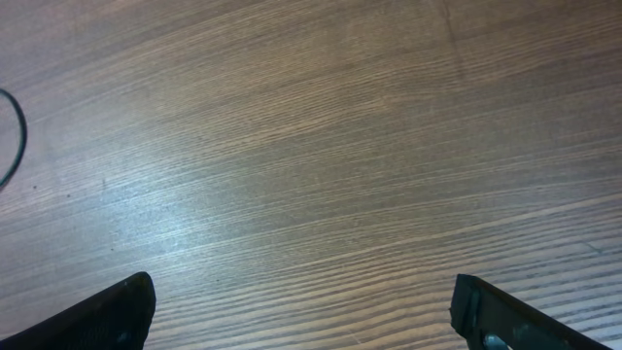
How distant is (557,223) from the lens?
25.6 cm

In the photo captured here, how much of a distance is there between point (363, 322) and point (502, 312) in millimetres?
218

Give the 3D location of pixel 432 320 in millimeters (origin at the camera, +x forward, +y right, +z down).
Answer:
(262, 105, 122)

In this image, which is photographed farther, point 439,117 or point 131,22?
point 131,22

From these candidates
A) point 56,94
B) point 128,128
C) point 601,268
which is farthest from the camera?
point 56,94

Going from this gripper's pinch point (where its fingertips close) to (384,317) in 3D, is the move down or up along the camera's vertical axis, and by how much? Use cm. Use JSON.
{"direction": "down", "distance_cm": 8.7}

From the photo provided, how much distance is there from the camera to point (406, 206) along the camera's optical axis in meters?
0.278

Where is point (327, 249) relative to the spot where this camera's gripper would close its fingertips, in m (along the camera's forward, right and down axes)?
(0.189, 0.017, 0.033)

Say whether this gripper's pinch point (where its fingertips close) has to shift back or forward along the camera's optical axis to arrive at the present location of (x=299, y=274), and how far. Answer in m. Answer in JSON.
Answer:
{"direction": "forward", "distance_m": 0.190}

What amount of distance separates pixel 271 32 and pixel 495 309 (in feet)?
1.040

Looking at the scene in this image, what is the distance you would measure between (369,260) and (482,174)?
0.122 meters

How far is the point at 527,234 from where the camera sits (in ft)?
0.849

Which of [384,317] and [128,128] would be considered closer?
[384,317]

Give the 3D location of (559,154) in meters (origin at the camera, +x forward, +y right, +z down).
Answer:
(0.263, 0.212, -0.017)

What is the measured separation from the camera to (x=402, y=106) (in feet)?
0.954

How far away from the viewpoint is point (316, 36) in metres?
0.315

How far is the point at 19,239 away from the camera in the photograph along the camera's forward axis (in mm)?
340

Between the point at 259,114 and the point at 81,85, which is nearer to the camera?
the point at 259,114

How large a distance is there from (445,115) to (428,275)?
142 mm

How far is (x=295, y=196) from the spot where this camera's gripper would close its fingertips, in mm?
202

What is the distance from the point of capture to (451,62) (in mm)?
289

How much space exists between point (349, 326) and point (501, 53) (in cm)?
27.8

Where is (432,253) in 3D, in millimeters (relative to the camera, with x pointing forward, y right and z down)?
(269, 107, 67)

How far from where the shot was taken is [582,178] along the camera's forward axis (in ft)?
0.845

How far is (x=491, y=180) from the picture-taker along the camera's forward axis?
0.269 metres

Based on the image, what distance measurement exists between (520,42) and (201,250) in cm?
35.2

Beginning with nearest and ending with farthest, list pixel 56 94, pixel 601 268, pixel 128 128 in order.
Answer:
1. pixel 601 268
2. pixel 128 128
3. pixel 56 94
